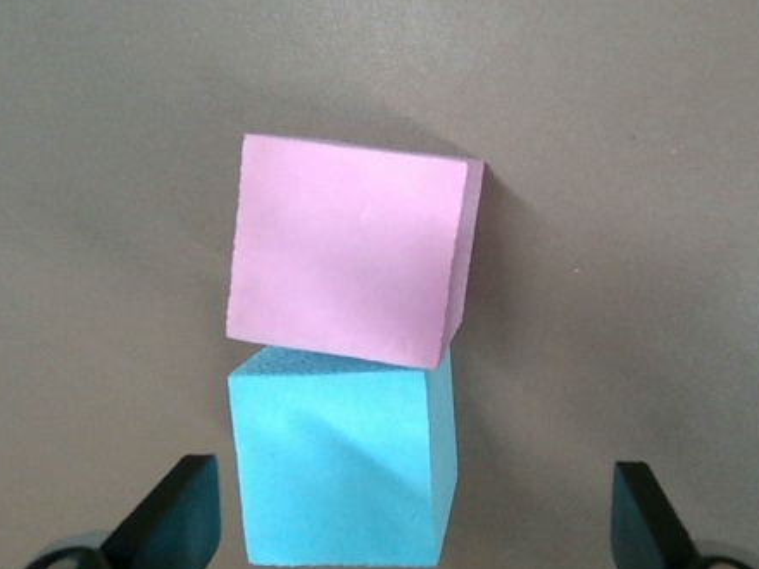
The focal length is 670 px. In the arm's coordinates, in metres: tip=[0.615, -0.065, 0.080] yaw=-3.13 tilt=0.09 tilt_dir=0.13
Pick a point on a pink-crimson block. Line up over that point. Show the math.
Pink-crimson block: pixel (352, 235)
Where the gripper would land: (434, 441)
Offset right in the picture: about -0.021 m
Offset up in the picture: about 0.062 m
Picture right, in the arm's axes = (cos(yaw), sin(yaw)) = (cos(-3.13), sin(-3.13)) = (-1.000, -0.012)
Picture up, in the arm's axes = (-sin(yaw), cos(yaw)) = (0.012, -1.000)
Move = offset right * picture right + offset up * picture up = -0.021 * (-1.000, -0.012) + 0.062 * (0.012, -1.000) = (0.022, -0.062) m
Goal = tip + move = (0.615, -0.065) + (0.022, -0.062) = (0.637, -0.127) m
Distance to move = sqrt(0.022^2 + (-0.062)^2) = 0.066 m
Already lined up (within 0.02 m)? 0.066 >= 0.02, so no
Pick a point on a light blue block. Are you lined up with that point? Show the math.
Light blue block: pixel (344, 440)
Where the gripper would land: (434, 441)
Offset right in the picture: about -0.027 m
Offset up in the picture: about 0.002 m
Picture right, in the arm's axes = (cos(yaw), sin(yaw)) = (cos(-3.13), sin(-3.13)) = (-1.000, -0.012)
Picture up, in the arm's axes = (-sin(yaw), cos(yaw)) = (0.012, -1.000)
Move = offset right * picture right + offset up * picture up = -0.027 * (-1.000, -0.012) + 0.002 * (0.012, -1.000) = (0.027, -0.002) m
Goal = tip + move = (0.615, -0.065) + (0.027, -0.002) = (0.642, -0.067) m
Distance to move = sqrt(0.027^2 + (-0.002)^2) = 0.027 m
Lined up (within 0.02 m)? 0.027 >= 0.02, so no
